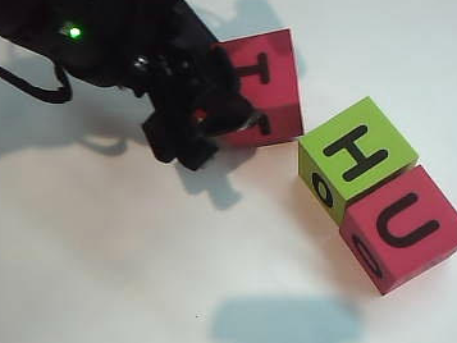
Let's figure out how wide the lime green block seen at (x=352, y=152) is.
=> about 6.4 cm
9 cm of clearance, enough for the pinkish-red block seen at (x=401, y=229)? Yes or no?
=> yes
